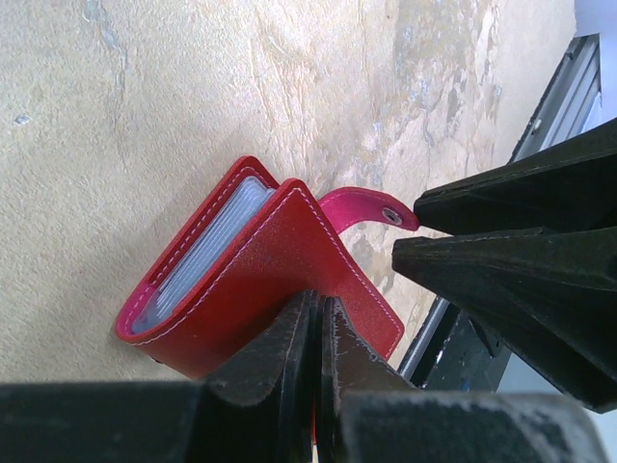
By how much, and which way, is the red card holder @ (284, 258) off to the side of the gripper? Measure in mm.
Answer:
left 11 millimeters
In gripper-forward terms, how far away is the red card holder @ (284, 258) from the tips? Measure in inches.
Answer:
roughly 0.3 inches
